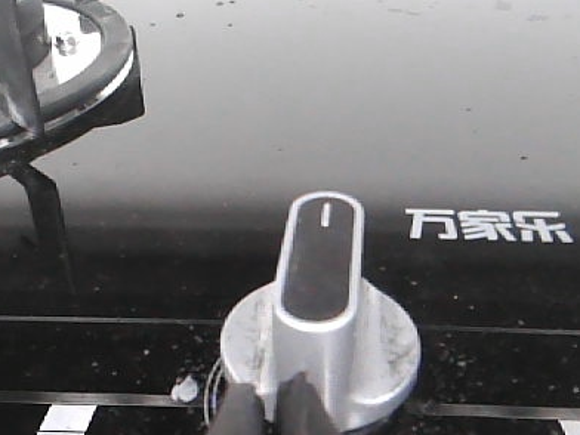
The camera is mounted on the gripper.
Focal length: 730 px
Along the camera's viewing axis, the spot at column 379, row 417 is 15 centimetres out.
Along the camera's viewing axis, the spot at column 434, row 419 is 16 centimetres out.
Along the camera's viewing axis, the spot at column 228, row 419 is 10 centimetres out.
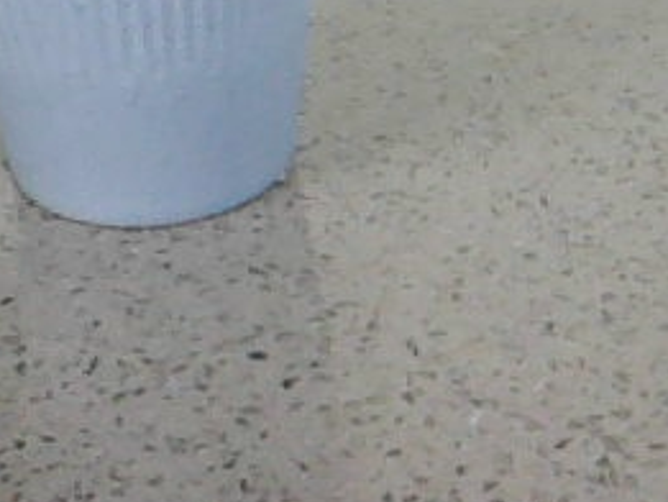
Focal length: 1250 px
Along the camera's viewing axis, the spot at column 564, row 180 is 24 centimetres out.
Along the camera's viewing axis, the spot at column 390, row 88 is 28 centimetres out.
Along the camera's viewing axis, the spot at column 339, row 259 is 22 centimetres out.
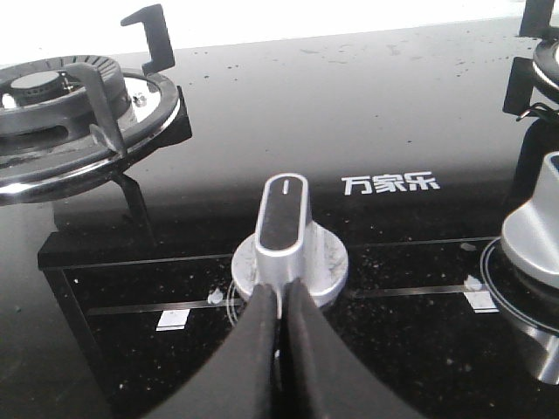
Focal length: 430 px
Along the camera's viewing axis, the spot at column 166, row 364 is 15 centimetres out.
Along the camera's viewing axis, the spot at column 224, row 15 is 56 centimetres out.
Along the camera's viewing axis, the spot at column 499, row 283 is 16 centimetres out.
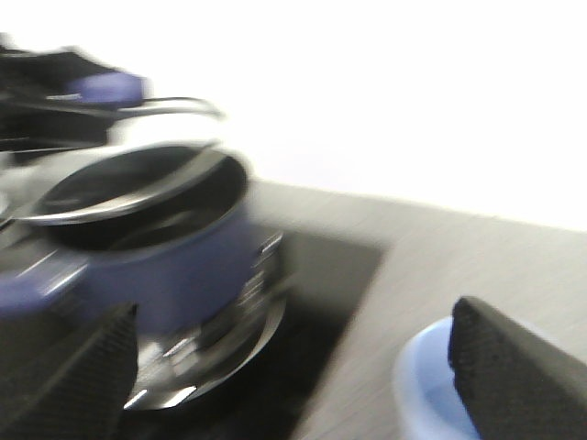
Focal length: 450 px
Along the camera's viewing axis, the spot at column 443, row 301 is 42 centimetres out.
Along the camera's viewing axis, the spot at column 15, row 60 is 33 centimetres out.
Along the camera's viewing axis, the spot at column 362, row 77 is 51 centimetres out.
